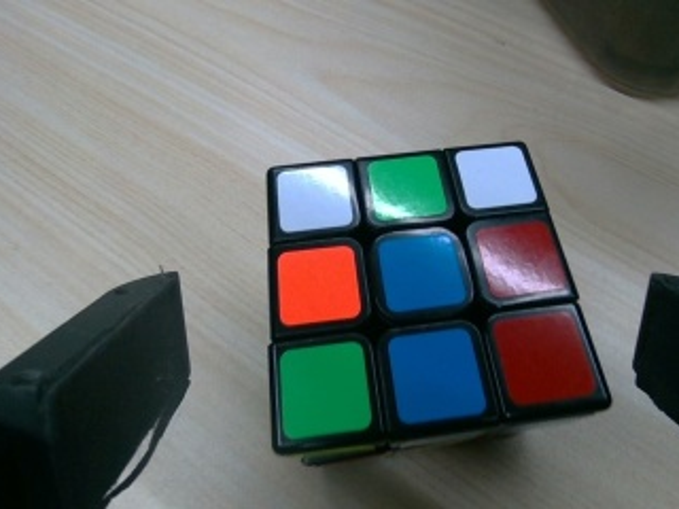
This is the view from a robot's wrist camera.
### I need to know: is the spot at (94, 168) nearer the camera than the spot at (204, 317) is? Yes or no?
No.

### quick check: the spot at (45, 134) or the spot at (98, 259) closer to cam?
The spot at (98, 259).

### depth from camera for the spot at (637, 138)
(in centimetres)
16.2 cm.

